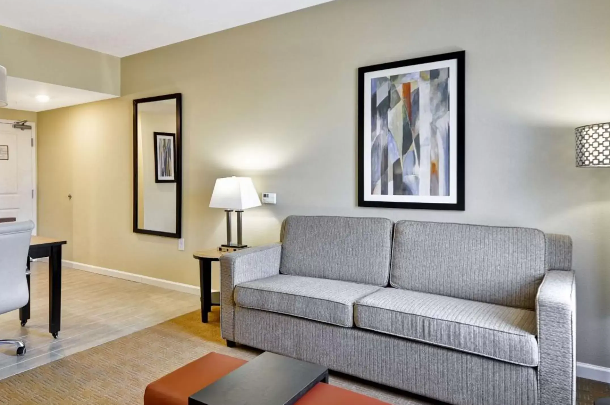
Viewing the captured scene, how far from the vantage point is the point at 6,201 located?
18.0 feet

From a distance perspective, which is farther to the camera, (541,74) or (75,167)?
(75,167)

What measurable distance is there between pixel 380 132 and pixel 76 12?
2656 mm

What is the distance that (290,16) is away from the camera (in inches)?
144

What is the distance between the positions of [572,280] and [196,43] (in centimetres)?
358

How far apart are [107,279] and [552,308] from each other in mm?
4425

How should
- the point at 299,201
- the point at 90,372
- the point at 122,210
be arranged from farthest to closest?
the point at 122,210
the point at 299,201
the point at 90,372

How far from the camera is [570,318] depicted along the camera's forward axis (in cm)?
201

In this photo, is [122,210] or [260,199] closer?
[260,199]

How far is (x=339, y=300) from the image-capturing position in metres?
2.56

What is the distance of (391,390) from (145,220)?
3.18 meters

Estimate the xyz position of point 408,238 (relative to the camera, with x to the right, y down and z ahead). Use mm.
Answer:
(655, 228, 2967)

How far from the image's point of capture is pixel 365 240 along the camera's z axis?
3.09 meters

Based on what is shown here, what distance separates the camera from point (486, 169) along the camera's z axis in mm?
2962

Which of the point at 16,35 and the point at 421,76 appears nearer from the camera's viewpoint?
the point at 421,76

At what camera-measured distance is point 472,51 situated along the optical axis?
2.96m

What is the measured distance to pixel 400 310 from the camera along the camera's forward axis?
238cm

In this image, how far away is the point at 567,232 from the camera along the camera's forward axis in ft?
9.06

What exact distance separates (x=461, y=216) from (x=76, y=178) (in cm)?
457

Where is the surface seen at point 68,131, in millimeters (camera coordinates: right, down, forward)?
(-3028, -905, 5399)

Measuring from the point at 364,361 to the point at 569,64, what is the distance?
207 centimetres

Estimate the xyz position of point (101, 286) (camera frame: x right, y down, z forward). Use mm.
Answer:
(-2182, 897, 4623)

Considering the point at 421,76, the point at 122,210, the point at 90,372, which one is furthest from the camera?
the point at 122,210
